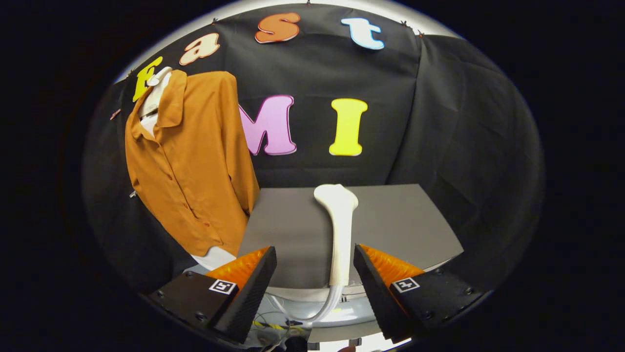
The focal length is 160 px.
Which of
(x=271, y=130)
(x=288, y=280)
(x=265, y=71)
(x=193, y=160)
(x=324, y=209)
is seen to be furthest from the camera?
(x=271, y=130)

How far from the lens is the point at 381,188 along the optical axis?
0.450m

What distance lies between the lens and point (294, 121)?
2.065 ft

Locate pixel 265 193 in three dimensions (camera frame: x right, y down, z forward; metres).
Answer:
(-0.144, 0.036, 0.435)

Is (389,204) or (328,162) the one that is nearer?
(389,204)

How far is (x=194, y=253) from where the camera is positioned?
0.384 metres

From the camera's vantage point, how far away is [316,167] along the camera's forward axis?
2.599 ft

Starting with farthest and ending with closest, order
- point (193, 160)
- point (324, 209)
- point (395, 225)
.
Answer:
1. point (324, 209)
2. point (395, 225)
3. point (193, 160)

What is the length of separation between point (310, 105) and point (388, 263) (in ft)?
2.171

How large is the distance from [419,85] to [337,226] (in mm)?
844

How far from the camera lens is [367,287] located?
0.286ft

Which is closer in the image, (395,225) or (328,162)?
(395,225)

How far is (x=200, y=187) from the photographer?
0.929 ft

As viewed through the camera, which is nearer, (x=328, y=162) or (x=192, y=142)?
(x=192, y=142)

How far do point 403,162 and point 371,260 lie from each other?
86.1 centimetres

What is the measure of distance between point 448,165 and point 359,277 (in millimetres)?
734

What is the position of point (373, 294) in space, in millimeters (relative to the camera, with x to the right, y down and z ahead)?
(37, 83, 74)

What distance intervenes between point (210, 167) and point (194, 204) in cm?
13.9

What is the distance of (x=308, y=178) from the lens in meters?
0.827

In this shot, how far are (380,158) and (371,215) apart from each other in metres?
0.554

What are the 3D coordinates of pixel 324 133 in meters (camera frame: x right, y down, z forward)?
(0.037, -0.252, 0.682)

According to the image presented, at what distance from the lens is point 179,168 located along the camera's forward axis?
0.251 metres

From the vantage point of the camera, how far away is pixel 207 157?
25.0 cm
